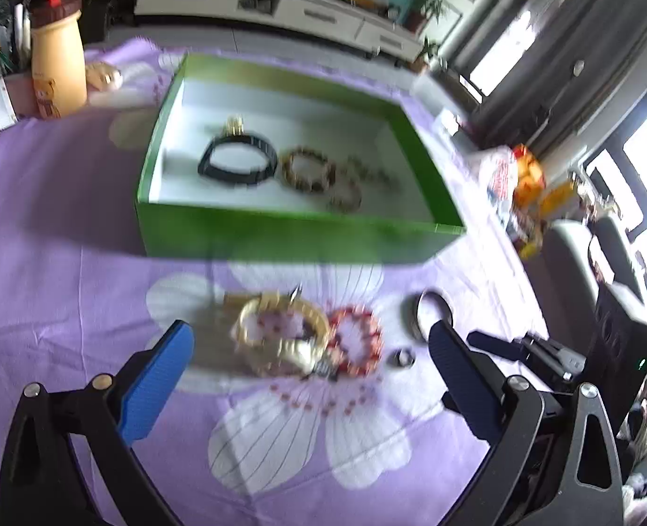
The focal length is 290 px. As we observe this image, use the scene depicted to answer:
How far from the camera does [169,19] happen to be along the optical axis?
1.029m

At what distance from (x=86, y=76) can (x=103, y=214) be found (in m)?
0.236

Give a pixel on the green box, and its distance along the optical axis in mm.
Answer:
(291, 238), 205 mm

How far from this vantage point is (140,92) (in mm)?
258

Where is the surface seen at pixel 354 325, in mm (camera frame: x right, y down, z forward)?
(27, 54, 248)

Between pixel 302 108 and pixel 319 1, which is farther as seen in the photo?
pixel 319 1

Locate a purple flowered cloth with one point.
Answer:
(50,233)

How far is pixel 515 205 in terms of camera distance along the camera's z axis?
1.249 m

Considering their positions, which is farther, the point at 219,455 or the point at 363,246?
the point at 363,246

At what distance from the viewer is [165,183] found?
22.6 cm

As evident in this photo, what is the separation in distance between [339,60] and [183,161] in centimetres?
180.7

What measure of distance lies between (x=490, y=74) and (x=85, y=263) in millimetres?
3249

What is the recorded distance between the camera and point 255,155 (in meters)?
0.284

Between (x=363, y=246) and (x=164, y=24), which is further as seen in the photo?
(x=164, y=24)

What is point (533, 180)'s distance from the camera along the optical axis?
1145mm

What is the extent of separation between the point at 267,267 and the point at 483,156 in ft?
3.834

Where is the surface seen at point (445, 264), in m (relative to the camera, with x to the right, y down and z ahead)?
(0.152, 0.004, 0.337)

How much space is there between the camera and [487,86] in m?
2.167

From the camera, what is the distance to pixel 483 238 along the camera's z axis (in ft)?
1.339
